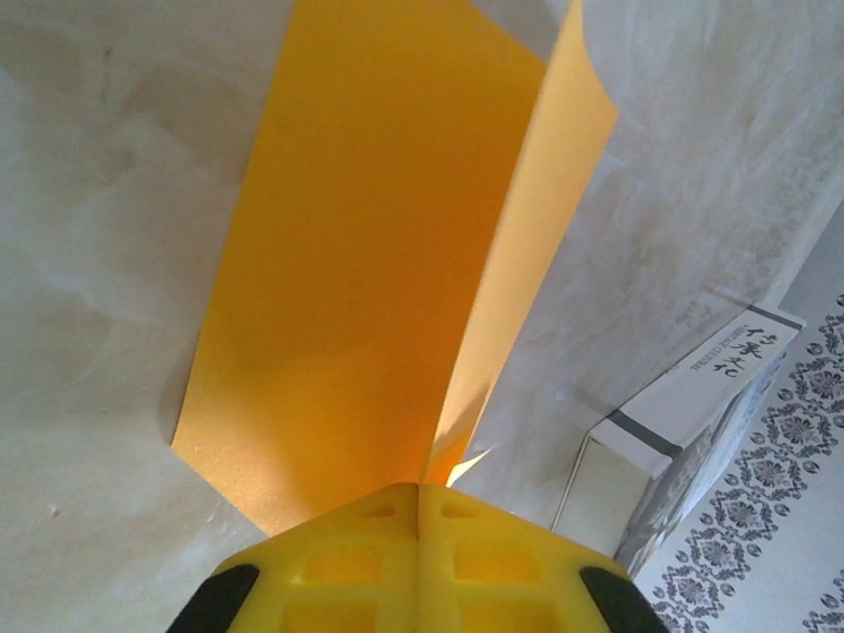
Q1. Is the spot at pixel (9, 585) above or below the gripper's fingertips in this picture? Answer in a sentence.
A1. The spot at pixel (9, 585) appears below the gripper's fingertips in the picture.

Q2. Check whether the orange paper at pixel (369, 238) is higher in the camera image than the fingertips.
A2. Yes.

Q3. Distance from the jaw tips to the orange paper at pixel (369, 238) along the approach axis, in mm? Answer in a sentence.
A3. For the fingertips to be even with the orange paper at pixel (369, 238), the arm must advance 34 mm.

